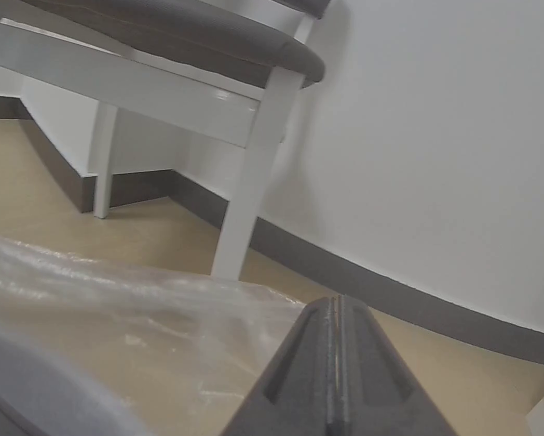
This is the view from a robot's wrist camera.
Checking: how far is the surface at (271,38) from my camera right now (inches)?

6.3 in

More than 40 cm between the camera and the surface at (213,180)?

yep

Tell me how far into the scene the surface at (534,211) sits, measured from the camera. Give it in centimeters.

40.8 cm

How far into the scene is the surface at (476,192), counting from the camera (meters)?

0.462 m

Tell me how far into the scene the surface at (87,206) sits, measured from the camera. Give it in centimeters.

62.5 cm

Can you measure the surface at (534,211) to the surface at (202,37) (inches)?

26.4 in

